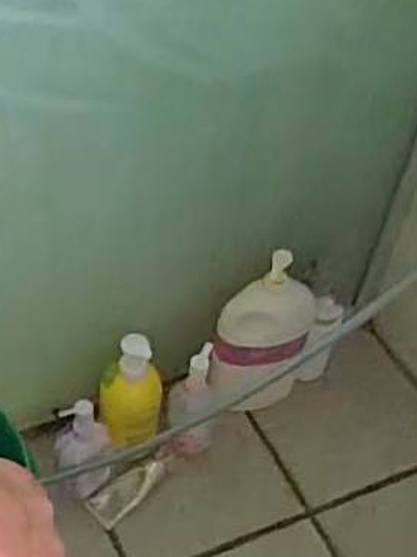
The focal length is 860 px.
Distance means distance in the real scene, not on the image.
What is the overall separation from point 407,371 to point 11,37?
2.836 feet

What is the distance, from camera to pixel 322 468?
1.38 m

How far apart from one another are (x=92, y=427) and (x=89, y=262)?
0.23 meters

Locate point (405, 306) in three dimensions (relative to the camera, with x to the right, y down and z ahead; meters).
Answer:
(0.318, 0.048, 1.434)

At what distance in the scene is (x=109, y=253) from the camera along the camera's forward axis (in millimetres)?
1223

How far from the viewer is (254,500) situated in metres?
1.33

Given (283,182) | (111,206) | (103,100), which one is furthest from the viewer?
(283,182)

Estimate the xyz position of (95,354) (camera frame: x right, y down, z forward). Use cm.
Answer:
(-17.5, 11.8, 132.6)

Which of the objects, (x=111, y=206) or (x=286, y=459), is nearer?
(x=111, y=206)

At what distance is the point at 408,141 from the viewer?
1.29 meters

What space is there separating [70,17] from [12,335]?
48.4 cm

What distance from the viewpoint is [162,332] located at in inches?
52.93

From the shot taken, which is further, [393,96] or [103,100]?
[393,96]

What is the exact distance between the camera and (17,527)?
1.087 ft

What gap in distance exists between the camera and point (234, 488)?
133.8 centimetres

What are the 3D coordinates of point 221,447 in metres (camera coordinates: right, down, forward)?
(0.021, 0.270, 1.364)

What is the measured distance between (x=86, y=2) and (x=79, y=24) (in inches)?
0.97

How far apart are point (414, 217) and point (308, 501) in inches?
18.43

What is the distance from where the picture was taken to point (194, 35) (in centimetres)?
110.5

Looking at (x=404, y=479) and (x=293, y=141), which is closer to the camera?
(x=293, y=141)

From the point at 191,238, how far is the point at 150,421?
28.2 cm

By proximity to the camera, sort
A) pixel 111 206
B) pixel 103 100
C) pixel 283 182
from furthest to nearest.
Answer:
pixel 283 182, pixel 111 206, pixel 103 100

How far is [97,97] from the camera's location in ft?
3.48
